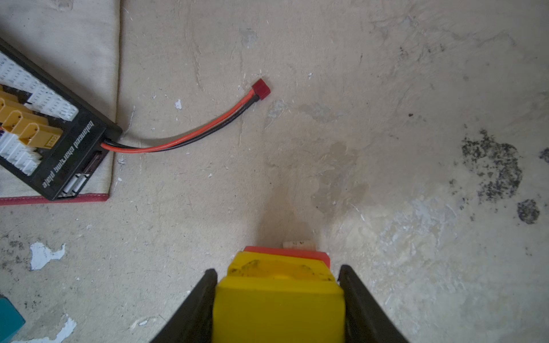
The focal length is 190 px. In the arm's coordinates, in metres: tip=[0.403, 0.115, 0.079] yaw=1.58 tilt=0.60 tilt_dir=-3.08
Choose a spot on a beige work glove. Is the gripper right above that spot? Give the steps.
Beige work glove: at (74, 44)
Where the gripper would land: (274, 246)
Error right in the picture ≈ -0.171 m
Error up in the picture ≈ 0.161 m
Picture right, in the arm's axes = (cos(yaw), sin(yaw)) = (cos(1.58), sin(1.58)) = (-0.009, 1.000)
Picture up, in the arm's axes = (-sin(yaw), cos(yaw)) = (-1.000, -0.009)
Move = error right · picture right + error up · picture up = -0.171 · (-0.009, 1.000) + 0.161 · (-1.000, -0.009) = (-0.159, -0.172) m
New position = tip + move = (0.403, 0.115) + (-0.159, -0.172) = (0.244, -0.057) m
Length of the move = √((-0.159)² + (-0.172)²) = 0.234 m
Lined up (within 0.02 m)? 0.234 ≥ 0.02, so no
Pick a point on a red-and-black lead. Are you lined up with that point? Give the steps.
Red-and-black lead: at (193, 136)
Where the gripper would land: (274, 246)
Error right in the picture ≈ -0.069 m
Error up in the picture ≈ 0.086 m
Picture right, in the arm's axes = (cos(yaw), sin(yaw)) = (cos(1.58), sin(1.58)) = (-0.009, 1.000)
Picture up, in the arm's axes = (-sin(yaw), cos(yaw)) = (-1.000, -0.009)
Move = error right · picture right + error up · picture up = -0.069 · (-0.009, 1.000) + 0.086 · (-1.000, -0.009) = (-0.085, -0.070) m
New position = tip + move = (0.403, 0.115) + (-0.085, -0.070) = (0.318, 0.045) m
Length of the move = √((-0.085)² + (-0.070)²) = 0.110 m
Lined up (within 0.02 m)? 0.110 ≥ 0.02, so no
